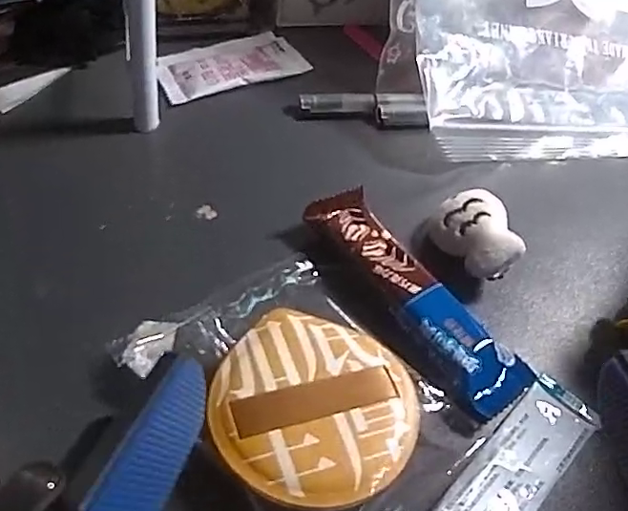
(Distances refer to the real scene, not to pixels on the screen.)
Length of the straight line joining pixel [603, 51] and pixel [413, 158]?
15.6 centimetres.
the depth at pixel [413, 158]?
29.5 centimetres.
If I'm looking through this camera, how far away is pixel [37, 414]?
18.8 centimetres.
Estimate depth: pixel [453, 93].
28.5 centimetres.
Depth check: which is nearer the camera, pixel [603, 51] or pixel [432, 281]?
Pixel [432, 281].
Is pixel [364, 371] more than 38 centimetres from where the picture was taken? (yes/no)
No.
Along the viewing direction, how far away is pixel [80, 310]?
21.7 centimetres.
